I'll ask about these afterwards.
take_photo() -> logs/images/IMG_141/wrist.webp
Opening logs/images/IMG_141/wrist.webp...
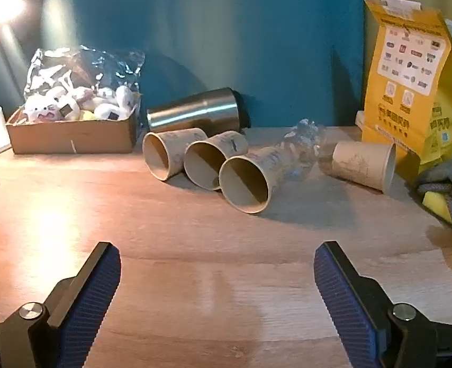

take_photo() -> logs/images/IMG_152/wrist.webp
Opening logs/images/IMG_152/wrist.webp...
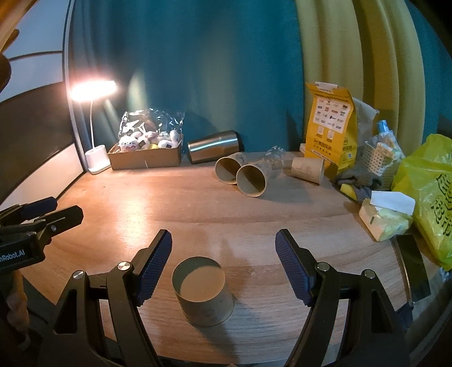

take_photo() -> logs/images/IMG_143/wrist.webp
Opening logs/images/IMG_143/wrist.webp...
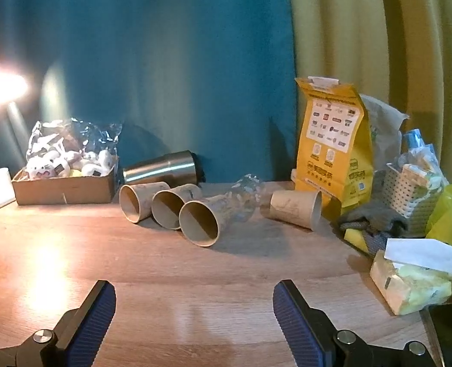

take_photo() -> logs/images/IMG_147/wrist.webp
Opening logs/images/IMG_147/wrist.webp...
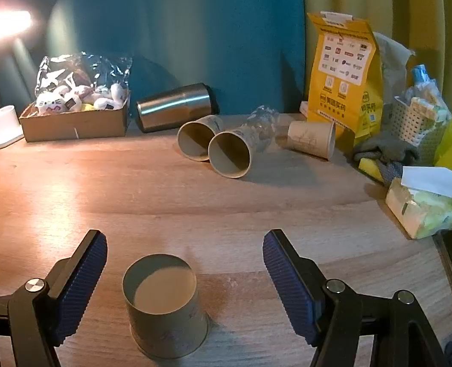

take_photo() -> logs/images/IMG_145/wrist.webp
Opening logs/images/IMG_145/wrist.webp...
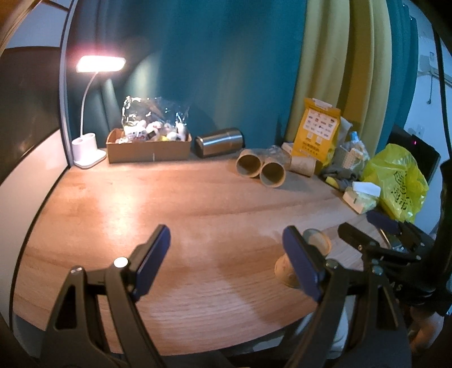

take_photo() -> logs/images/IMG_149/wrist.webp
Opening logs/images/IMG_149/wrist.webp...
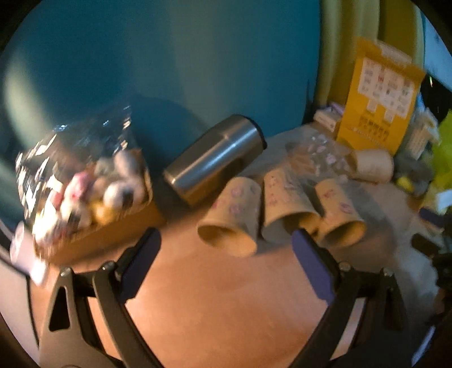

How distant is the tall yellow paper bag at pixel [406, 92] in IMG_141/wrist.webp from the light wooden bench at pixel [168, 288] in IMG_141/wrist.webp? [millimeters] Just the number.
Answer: 407
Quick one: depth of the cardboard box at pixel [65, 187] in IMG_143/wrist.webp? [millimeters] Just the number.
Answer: 503
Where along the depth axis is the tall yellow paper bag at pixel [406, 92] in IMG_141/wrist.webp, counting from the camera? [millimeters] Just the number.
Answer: 408
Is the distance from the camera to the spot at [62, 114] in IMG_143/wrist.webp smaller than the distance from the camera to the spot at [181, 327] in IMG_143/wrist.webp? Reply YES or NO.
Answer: NO
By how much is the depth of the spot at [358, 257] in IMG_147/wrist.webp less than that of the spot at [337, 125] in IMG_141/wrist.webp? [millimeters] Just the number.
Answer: 347
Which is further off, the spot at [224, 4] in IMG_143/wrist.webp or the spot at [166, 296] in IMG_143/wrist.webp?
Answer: spot at [224, 4] in IMG_143/wrist.webp
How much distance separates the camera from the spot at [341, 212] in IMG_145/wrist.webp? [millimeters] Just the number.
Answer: 420
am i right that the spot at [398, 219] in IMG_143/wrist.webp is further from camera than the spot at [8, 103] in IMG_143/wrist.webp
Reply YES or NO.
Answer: NO
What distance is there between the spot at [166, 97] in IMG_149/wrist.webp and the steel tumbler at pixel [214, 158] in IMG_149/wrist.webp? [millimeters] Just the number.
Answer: 126
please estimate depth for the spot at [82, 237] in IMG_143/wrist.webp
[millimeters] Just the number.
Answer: 412
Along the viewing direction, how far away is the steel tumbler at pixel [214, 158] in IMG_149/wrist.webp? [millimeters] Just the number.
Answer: 241
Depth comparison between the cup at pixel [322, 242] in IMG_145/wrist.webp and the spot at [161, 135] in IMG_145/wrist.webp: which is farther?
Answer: spot at [161, 135] in IMG_145/wrist.webp
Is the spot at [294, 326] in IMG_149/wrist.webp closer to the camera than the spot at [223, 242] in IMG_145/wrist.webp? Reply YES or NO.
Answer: YES
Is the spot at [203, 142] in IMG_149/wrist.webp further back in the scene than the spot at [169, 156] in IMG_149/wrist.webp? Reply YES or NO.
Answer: NO
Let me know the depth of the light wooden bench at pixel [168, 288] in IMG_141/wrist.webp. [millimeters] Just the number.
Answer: 317
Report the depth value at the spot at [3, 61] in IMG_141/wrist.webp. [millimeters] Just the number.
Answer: 527
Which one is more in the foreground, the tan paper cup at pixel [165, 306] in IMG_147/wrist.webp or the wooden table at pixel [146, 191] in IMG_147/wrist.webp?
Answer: tan paper cup
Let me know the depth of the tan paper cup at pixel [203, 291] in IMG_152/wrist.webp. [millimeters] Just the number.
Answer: 140
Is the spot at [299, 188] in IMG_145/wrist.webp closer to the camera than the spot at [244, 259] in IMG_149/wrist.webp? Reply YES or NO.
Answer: NO
